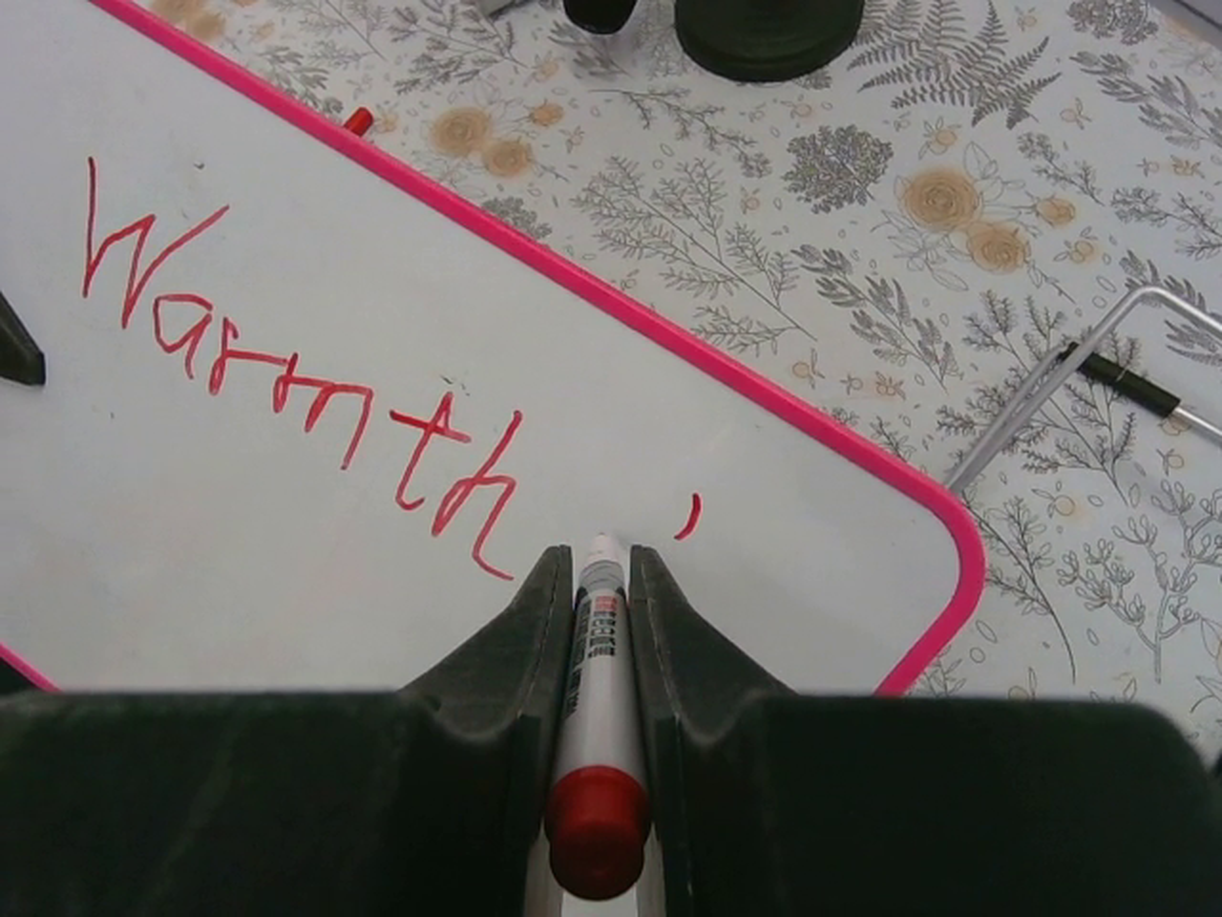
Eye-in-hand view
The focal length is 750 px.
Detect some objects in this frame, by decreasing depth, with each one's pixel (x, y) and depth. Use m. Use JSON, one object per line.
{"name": "red pen", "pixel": [359, 121], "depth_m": 0.477}
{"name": "black round base", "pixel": [739, 41], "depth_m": 0.445}
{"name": "black marker", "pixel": [1150, 396], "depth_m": 0.343}
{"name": "black marker", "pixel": [21, 360], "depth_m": 0.263}
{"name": "whiteboard with pink frame", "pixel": [308, 413], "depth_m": 0.236}

